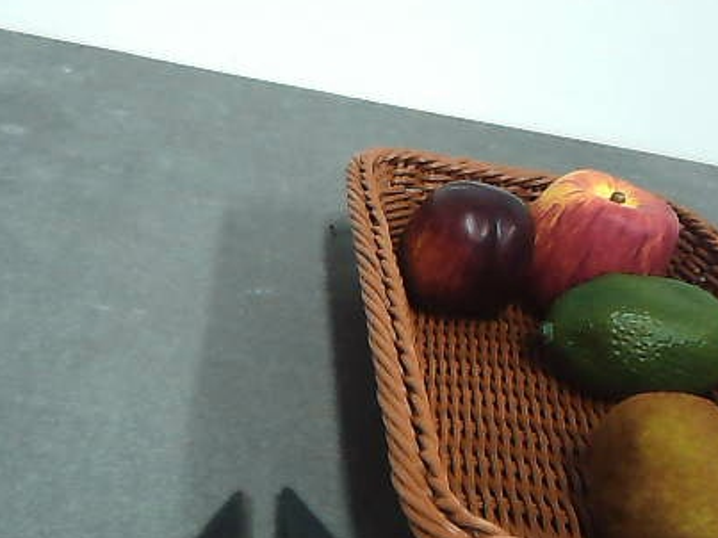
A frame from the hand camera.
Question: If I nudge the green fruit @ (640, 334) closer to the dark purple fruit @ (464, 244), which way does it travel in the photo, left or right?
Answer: left

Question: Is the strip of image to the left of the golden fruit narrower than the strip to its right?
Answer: no

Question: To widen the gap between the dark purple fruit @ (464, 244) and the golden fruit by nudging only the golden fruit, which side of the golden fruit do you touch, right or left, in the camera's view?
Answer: left

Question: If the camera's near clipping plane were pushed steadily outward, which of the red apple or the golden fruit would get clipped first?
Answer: the golden fruit

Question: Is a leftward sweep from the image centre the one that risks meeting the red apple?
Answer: no

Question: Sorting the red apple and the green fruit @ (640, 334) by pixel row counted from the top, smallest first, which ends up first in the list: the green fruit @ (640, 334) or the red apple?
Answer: the red apple

